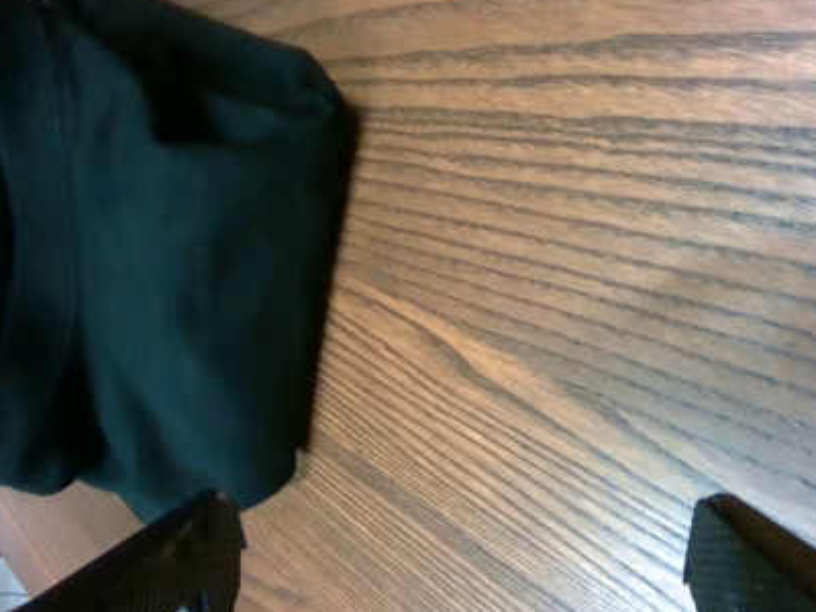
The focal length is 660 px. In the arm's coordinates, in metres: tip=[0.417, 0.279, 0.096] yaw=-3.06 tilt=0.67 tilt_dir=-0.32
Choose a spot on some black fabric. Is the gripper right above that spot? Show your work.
Black fabric: pixel (117, 229)
Going straight down, the gripper lands at: (693, 359)
Error right in the image ≈ -0.171 m
Error up in the image ≈ 0.029 m
Image right, in the arm's axes = (cos(yaw), sin(yaw)) = (cos(-3.06), sin(-3.06)) = (-0.997, -0.082)
Image up, in the arm's axes = (-sin(yaw), cos(yaw)) = (0.082, -0.997)
Move = error right * image right + error up * image up = -0.171 * (-0.997, -0.082) + 0.029 * (0.082, -0.997) = (0.173, -0.015) m
Target = tip + move = (0.417, 0.279) + (0.173, -0.015) = (0.590, 0.264) m
Distance to move = sqrt(0.173^2 + (-0.015)^2) = 0.174 m
Lined up (within 0.02 m)? 0.174 >= 0.02, so no
